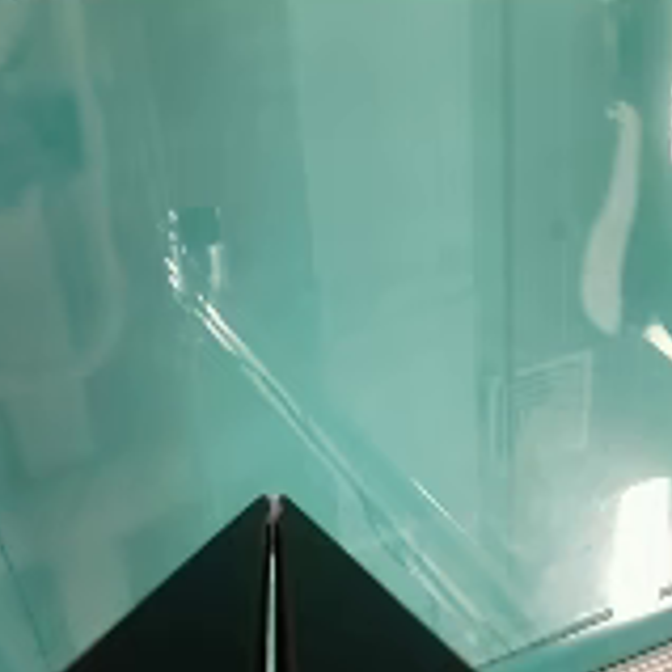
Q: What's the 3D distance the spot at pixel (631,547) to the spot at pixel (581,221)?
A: 15.2cm.
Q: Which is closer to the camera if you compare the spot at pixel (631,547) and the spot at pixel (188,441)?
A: The spot at pixel (188,441).
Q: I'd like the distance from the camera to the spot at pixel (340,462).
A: 34.0cm.
